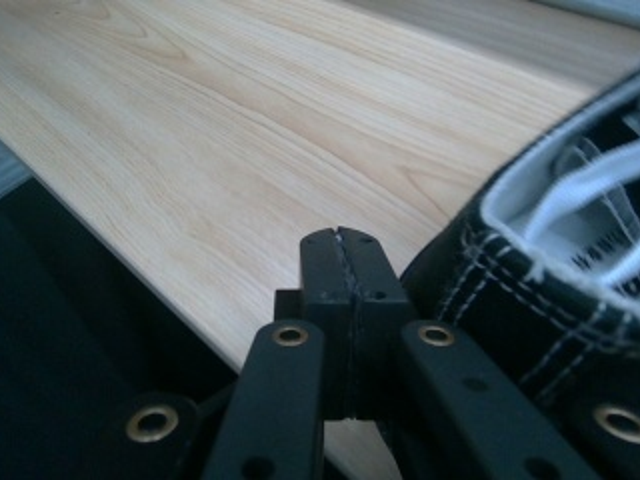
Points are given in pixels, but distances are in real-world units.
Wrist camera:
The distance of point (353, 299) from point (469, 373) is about 25 mm.
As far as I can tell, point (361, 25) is 249 mm from the camera.
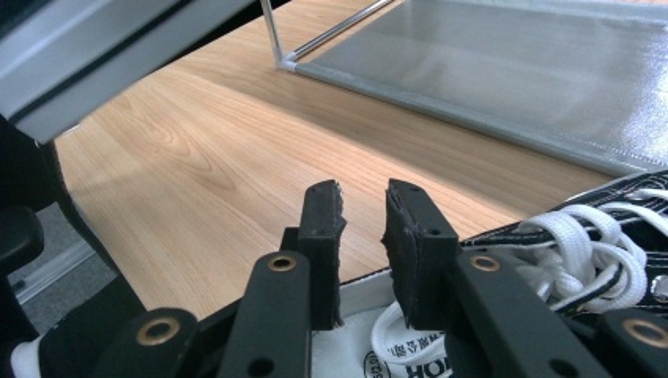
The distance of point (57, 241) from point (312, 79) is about 1248 mm.
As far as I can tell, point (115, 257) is 254 mm from the camera.
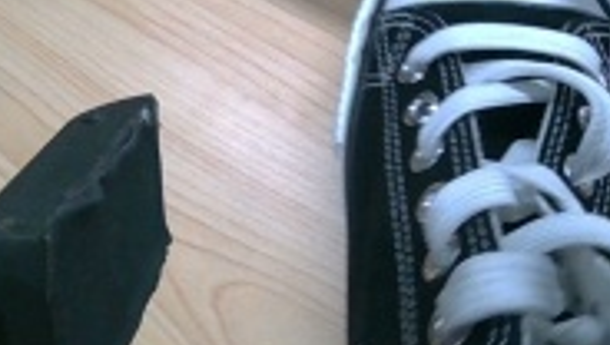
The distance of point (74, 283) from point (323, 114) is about 173 mm.
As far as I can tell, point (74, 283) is 72 mm from the camera.
